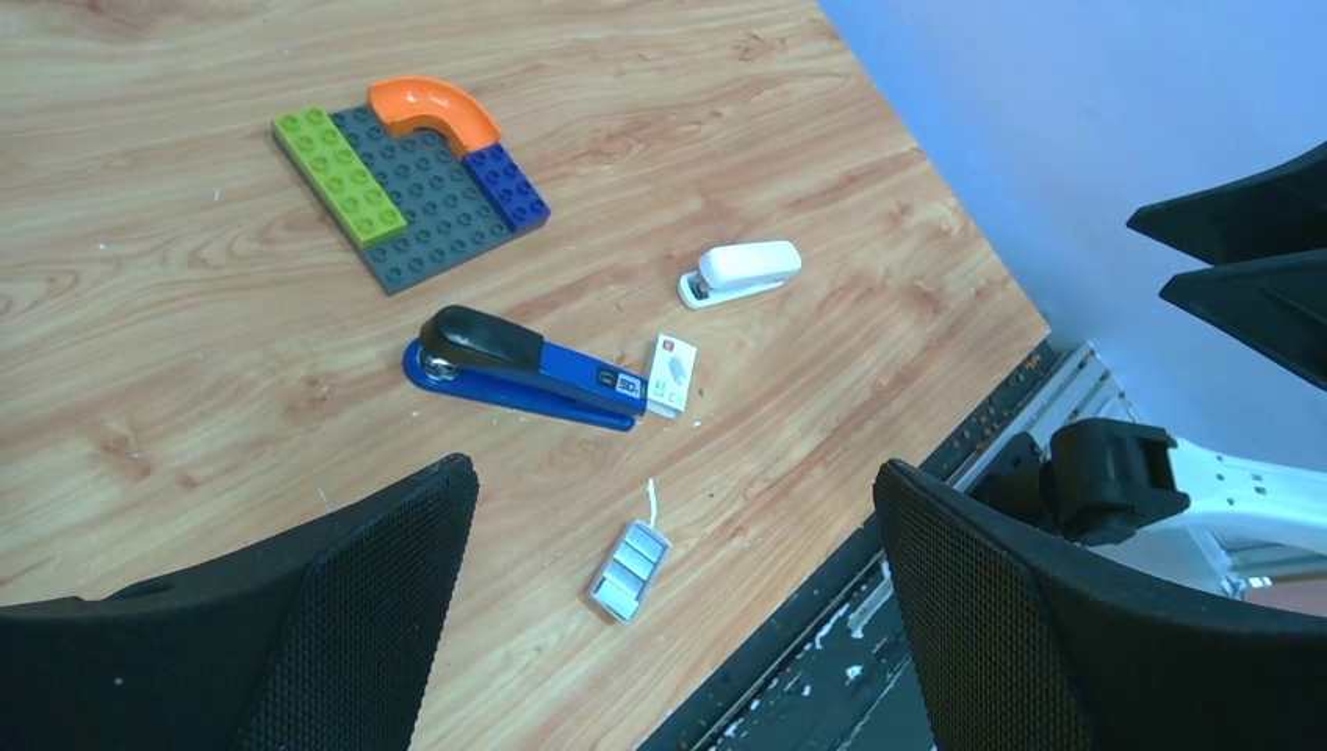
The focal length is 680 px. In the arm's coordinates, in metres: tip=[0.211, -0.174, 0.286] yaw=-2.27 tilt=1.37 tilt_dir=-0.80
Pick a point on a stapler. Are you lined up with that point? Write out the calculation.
Stapler: at (476, 359)
Where the gripper would land if it went straight down: (455, 618)
Offset right in the picture: about -0.019 m (measured in the arm's xy plane; from this camera angle, the point appears right of the landing spot)
Offset up in the picture: about 0.132 m
Picture right, in the arm's axes = (cos(yaw), sin(yaw)) = (cos(-2.27), sin(-2.27)) = (-0.644, -0.765)
Picture up, in the arm's axes = (-sin(yaw), cos(yaw)) = (0.765, -0.644)
Move = offset right * picture right + offset up * picture up = -0.019 * (-0.644, -0.765) + 0.132 * (0.765, -0.644) = (0.113, -0.070) m
Goal = tip + move = (0.211, -0.174) + (0.113, -0.070) = (0.324, -0.244) m
Length of the move = sqrt(0.113^2 + (-0.070)^2) = 0.133 m
Lined up (within 0.02 m)? 0.133 >= 0.02, so no
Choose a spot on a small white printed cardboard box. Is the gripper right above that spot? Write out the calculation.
Small white printed cardboard box: at (675, 352)
Where the gripper would land if it went straight down: (455, 618)
Offset right in the picture: about 0.121 m
Offset up in the picture: about 0.192 m
Picture right, in the arm's axes = (cos(yaw), sin(yaw)) = (cos(-2.27), sin(-2.27)) = (-0.644, -0.765)
Picture up, in the arm's axes = (-sin(yaw), cos(yaw)) = (0.765, -0.644)
Move = offset right * picture right + offset up * picture up = 0.121 * (-0.644, -0.765) + 0.192 * (0.765, -0.644) = (0.069, -0.216) m
Goal = tip + move = (0.211, -0.174) + (0.069, -0.216) = (0.280, -0.390) m
Length of the move = sqrt(0.069^2 + (-0.216)^2) = 0.227 m
Lined up (within 0.02 m)? 0.227 >= 0.02, so no
